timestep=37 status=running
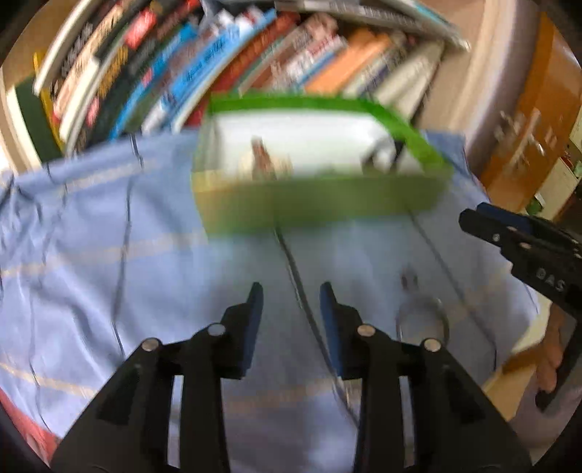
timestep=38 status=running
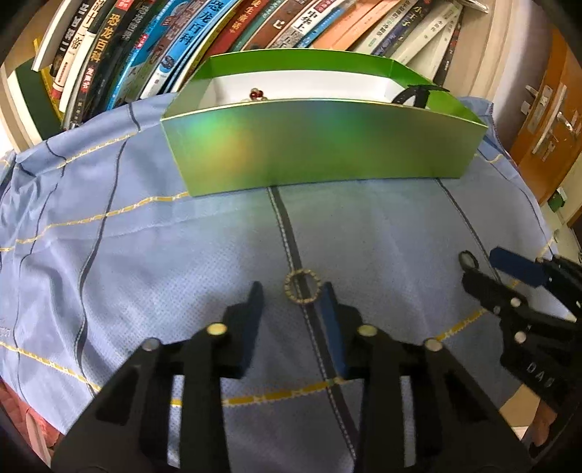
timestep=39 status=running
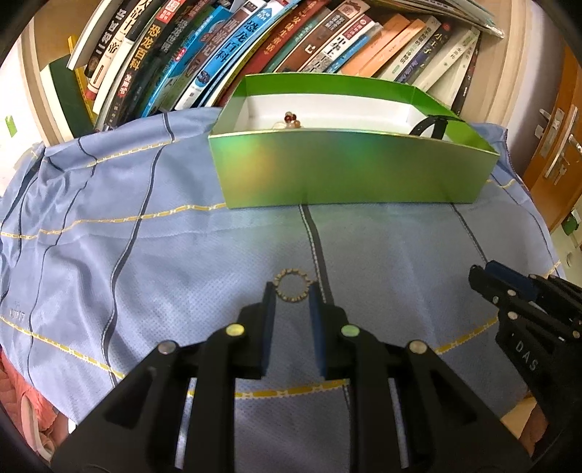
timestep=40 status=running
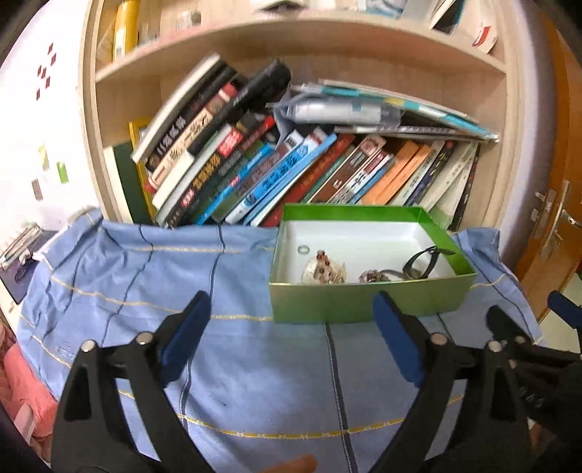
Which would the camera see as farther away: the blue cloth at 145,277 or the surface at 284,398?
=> Looks like the blue cloth at 145,277.
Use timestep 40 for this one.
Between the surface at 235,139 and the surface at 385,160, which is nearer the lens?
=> That would be the surface at 235,139.
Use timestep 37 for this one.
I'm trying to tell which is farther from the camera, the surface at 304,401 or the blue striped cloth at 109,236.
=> I think the blue striped cloth at 109,236.
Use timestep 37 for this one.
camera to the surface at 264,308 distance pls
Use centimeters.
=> Depth: 17.2 cm.
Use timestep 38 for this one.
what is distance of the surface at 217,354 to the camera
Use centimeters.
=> The depth is 6.8 cm.
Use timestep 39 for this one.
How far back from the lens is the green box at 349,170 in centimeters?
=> The camera is 16.6 cm from the green box at 349,170.
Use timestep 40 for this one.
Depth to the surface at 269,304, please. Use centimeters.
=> The surface at 269,304 sits about 30.4 cm away.
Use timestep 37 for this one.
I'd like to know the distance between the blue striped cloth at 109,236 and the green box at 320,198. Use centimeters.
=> About 23.7 cm.
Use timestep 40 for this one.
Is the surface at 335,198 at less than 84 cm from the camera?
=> yep
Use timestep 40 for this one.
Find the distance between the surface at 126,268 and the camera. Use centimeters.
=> It's about 35.0 cm away.
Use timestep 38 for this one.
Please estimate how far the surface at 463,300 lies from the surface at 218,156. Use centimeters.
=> They're about 20.6 cm apart.
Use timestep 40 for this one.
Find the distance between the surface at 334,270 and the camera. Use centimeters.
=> It's about 34.2 cm away.
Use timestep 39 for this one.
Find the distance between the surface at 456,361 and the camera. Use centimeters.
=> Approximately 10.7 cm.
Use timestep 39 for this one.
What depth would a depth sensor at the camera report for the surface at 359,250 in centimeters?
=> Around 16.7 cm.
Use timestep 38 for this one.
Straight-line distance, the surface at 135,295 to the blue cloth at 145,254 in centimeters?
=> I get 3.2 cm.
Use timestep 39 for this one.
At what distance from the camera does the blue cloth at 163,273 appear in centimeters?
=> About 15.2 cm.
